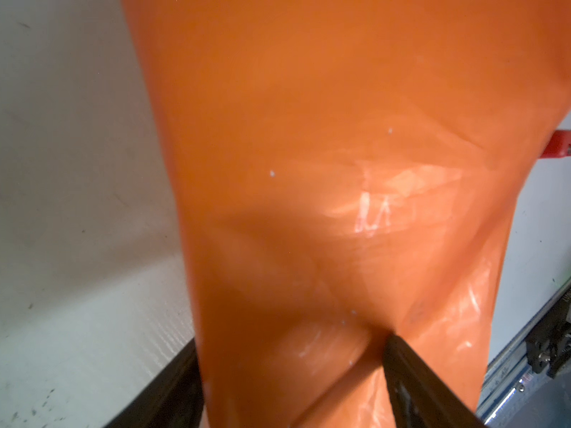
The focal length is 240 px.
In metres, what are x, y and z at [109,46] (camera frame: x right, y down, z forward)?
(-0.073, -0.065, 0.103)

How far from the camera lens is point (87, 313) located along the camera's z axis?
0.401 ft

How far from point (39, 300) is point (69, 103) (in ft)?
0.275

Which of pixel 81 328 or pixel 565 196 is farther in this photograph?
pixel 565 196

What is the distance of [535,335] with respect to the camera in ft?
0.975

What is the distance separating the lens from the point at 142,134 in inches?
4.44

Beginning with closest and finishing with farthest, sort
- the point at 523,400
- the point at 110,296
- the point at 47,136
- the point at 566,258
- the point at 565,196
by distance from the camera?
the point at 47,136
the point at 110,296
the point at 565,196
the point at 566,258
the point at 523,400

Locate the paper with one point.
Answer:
[326, 148]

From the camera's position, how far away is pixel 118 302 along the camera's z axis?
12.6 centimetres

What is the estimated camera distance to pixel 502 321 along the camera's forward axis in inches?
10.58

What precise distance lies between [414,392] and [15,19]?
0.601 ft

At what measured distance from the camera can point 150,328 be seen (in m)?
0.134

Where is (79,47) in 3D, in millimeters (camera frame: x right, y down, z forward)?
(-83, -63, 101)

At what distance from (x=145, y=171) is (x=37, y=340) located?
0.293 ft

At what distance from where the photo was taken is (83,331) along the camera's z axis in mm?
123

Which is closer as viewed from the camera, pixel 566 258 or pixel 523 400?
pixel 566 258

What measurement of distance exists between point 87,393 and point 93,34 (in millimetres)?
161

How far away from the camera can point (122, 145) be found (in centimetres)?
11.2
